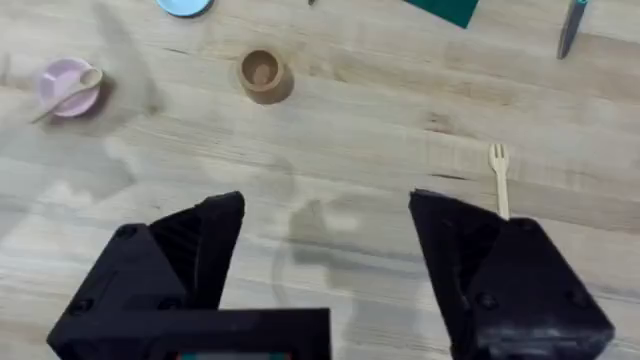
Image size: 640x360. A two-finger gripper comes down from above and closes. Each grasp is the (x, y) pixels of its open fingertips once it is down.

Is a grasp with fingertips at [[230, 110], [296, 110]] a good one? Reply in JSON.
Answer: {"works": false, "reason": "slips"}

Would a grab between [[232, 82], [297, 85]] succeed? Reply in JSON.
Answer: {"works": true}

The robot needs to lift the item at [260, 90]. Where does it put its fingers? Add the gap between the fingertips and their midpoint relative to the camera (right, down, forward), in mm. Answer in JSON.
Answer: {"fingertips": [[234, 87], [295, 70]], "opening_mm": 80, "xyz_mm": [-76, -122, 467]}

